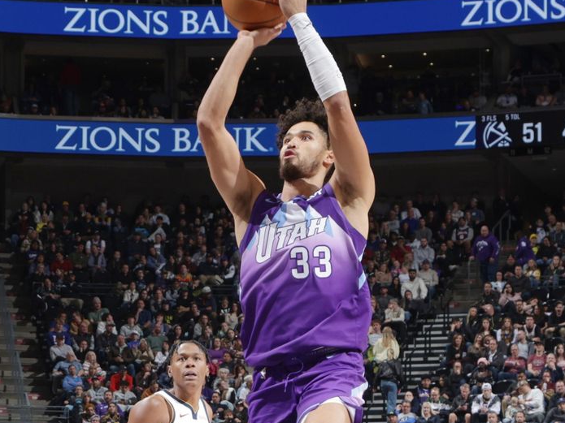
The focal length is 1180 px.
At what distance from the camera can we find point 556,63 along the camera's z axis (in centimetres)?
3221

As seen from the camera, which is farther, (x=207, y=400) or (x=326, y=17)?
(x=326, y=17)

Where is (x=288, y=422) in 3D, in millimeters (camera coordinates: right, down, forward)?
(27, 1014, 5657)

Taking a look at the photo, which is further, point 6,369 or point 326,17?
point 326,17

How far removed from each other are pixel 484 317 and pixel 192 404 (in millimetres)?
14546

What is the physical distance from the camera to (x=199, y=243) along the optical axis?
29221 millimetres

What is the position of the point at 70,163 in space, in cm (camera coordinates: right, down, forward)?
(-637, -144, 3538)

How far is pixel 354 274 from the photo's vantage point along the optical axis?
5.86 metres

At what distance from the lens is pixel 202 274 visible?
2807 cm

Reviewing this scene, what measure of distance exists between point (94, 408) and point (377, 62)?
711 inches

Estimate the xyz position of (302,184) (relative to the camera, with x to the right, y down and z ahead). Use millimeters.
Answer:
(106, -139, 6129)

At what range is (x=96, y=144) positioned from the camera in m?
32.3

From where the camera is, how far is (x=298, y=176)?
6.07 meters

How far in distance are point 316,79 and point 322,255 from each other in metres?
0.91

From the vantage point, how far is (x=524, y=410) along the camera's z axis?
19.5m

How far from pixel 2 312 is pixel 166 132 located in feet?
23.3

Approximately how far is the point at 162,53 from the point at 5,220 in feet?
22.6

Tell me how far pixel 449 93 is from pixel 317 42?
27.1 meters

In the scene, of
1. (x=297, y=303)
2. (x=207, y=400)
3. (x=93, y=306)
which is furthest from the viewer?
(x=93, y=306)

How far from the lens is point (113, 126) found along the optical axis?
32.4m

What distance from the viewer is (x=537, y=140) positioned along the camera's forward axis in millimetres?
30383

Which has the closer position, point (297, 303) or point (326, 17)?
point (297, 303)

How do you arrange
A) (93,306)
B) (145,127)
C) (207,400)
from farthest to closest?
1. (145,127)
2. (93,306)
3. (207,400)
